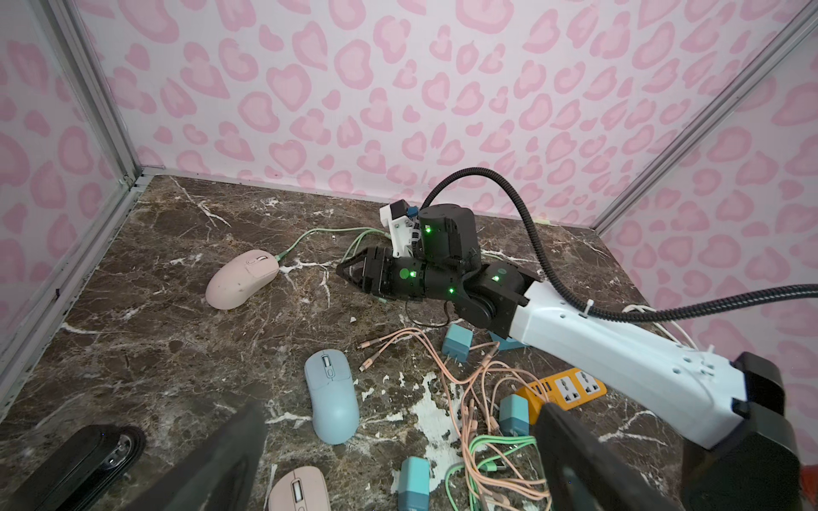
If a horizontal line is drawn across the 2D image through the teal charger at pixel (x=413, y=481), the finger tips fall above it.
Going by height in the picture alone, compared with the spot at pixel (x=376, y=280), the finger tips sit lower.
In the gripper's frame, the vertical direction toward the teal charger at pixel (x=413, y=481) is down.
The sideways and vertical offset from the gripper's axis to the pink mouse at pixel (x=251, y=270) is 226 mm left and 130 mm down.
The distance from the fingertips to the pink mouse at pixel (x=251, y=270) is 411 mm.
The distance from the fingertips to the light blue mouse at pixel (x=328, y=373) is 313 mm.
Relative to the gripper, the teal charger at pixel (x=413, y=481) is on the right.
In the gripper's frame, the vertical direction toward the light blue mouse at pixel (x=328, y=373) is down.
